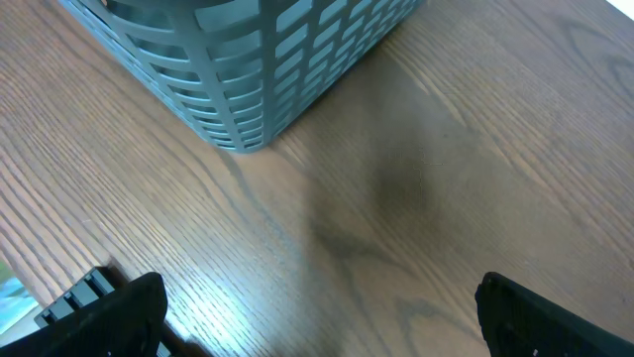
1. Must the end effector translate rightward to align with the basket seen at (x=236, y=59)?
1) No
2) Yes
1)
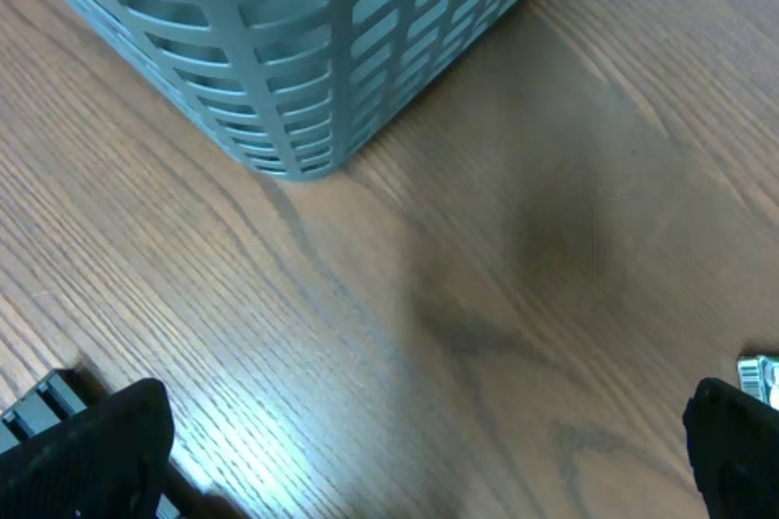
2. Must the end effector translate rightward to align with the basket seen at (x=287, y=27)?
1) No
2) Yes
1)
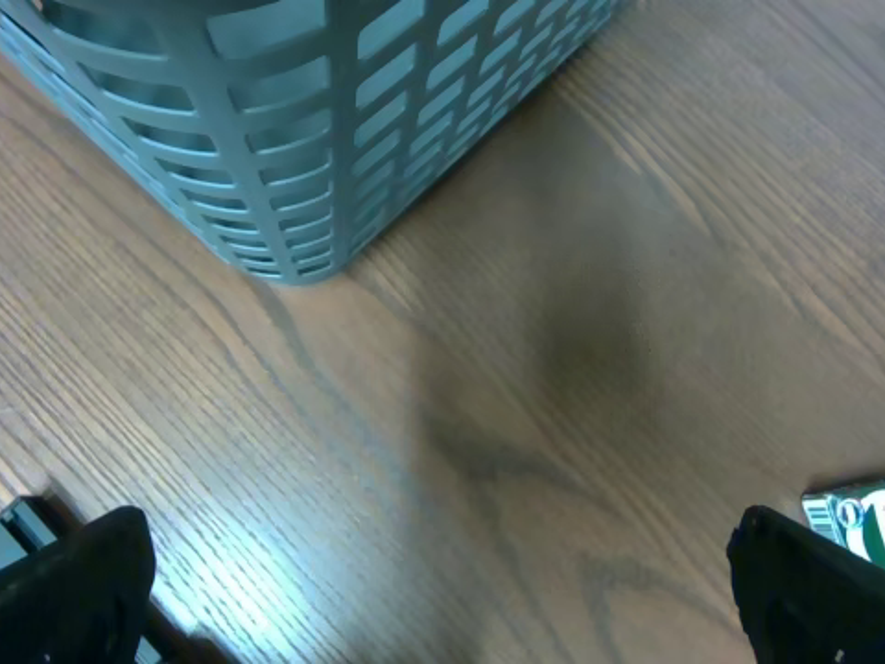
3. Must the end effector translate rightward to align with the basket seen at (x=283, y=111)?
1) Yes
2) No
2)
